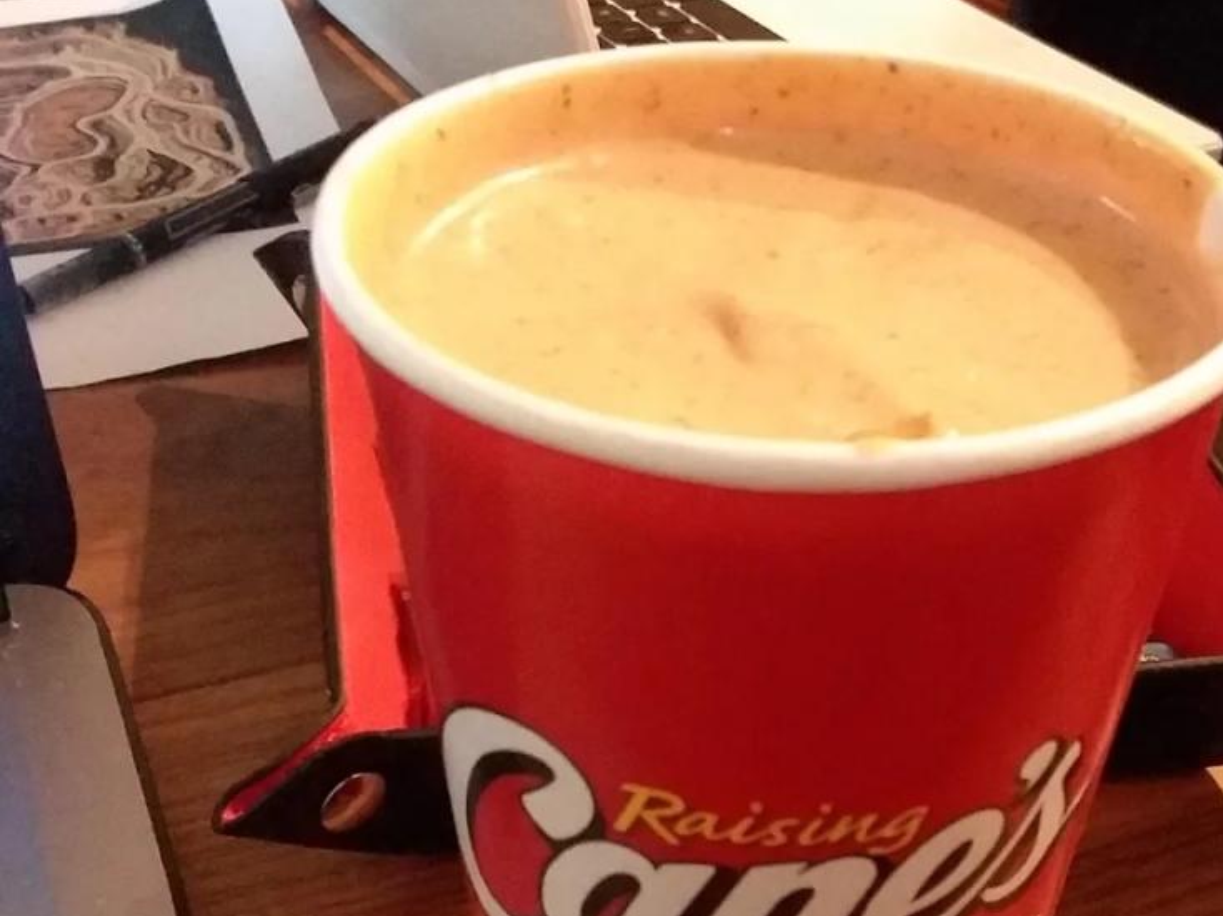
distance from camera to the red paper cup at 763,738 (mm)?
=> 327
What is the depth value of the black pen at 180,225 (mm)?
=> 625
